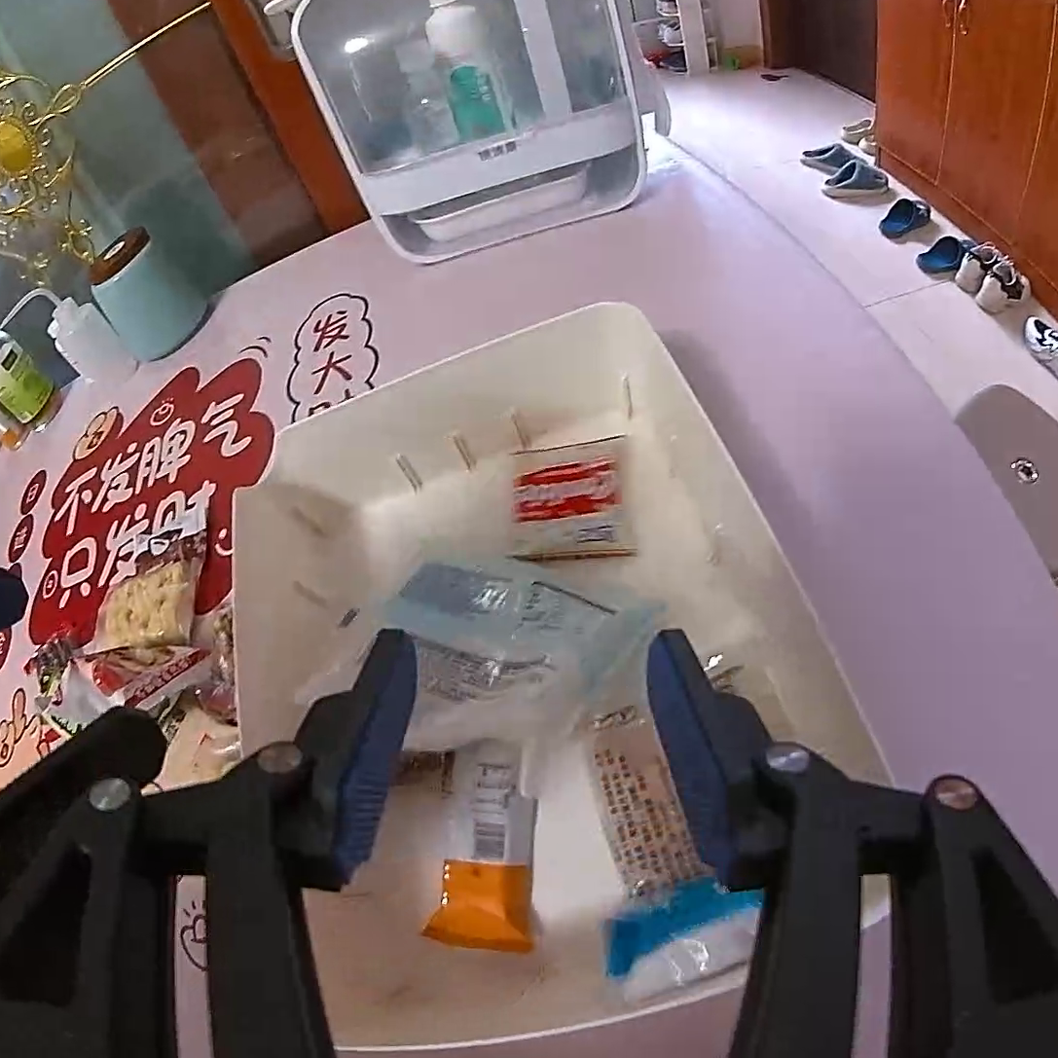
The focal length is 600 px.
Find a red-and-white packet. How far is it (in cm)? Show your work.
Pixel: (566, 506)
Endpoints: (512, 503), (622, 495)
Span in pixels = √((622 − 512)² + (503 − 495)²) = 110 px
Real span ≈ 6.4 cm
Distance from the camera = focal length × real span / span in pixels = 600 × 6.4 / 110 = 34.9 cm
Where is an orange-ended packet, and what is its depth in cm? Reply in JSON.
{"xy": [487, 868], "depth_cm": 22.8}
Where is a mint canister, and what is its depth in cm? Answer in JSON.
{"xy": [145, 297], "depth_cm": 51.6}
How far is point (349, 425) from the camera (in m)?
0.32
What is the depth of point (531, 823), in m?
0.25
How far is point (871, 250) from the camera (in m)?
1.40
